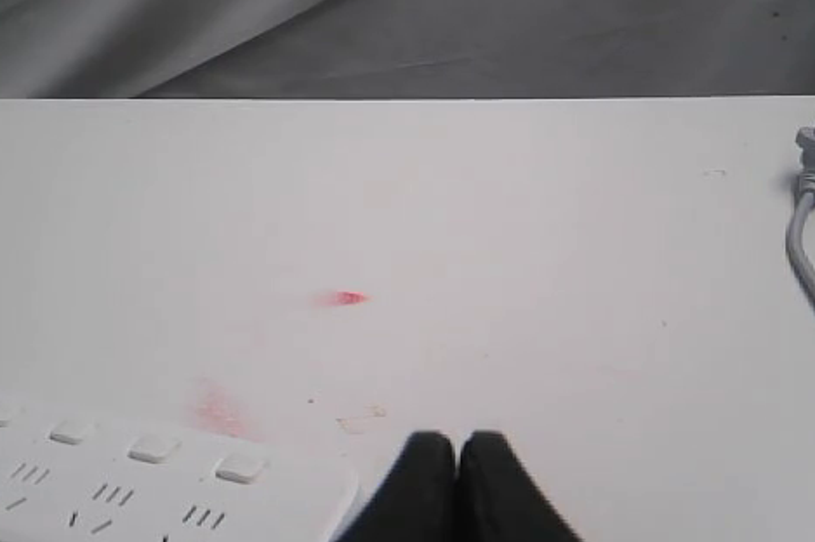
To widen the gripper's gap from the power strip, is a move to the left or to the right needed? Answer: Right
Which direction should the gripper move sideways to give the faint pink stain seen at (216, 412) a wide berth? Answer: Right
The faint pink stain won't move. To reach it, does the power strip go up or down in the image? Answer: Up
